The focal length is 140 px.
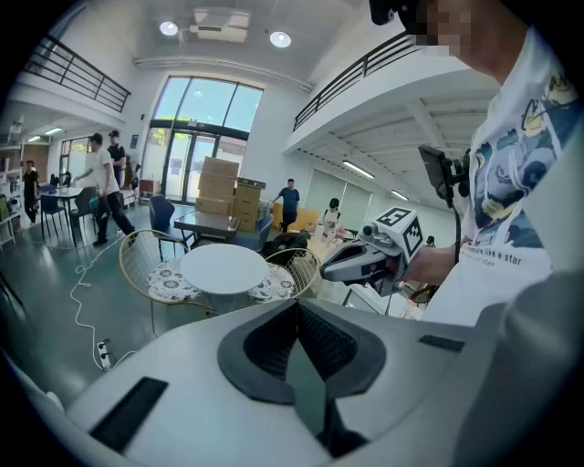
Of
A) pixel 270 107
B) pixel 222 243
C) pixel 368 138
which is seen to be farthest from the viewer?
pixel 270 107

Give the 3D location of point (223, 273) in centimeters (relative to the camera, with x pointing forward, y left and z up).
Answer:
(70.0, 38.9, -22.0)

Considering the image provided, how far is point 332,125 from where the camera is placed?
1.772 metres

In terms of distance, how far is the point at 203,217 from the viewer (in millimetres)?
1423

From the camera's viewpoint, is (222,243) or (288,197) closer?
(222,243)

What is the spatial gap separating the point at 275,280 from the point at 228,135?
4.603 m

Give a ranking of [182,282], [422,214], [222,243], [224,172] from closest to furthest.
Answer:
1. [182,282]
2. [222,243]
3. [224,172]
4. [422,214]

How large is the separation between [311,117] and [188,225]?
119.77 inches

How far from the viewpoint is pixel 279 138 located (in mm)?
3912

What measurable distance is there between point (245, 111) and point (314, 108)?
7.630ft

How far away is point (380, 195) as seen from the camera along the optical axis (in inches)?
223.93

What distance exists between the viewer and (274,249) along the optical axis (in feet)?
5.327

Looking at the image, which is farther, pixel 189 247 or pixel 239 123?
pixel 239 123

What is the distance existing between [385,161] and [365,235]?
12.597ft

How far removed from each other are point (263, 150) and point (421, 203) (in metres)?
6.190

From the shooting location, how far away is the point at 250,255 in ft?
3.078

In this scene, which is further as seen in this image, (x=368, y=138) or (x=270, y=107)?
(x=270, y=107)

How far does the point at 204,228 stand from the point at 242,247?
0.518 meters

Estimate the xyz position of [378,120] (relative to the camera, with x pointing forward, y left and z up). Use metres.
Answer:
(1.535, -1.275, 1.699)

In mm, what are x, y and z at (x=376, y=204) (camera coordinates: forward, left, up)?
(5764, -3837, 1332)

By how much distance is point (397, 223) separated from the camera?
21.2 cm

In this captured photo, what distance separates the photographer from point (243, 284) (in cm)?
67.0

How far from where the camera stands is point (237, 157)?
12.887 ft
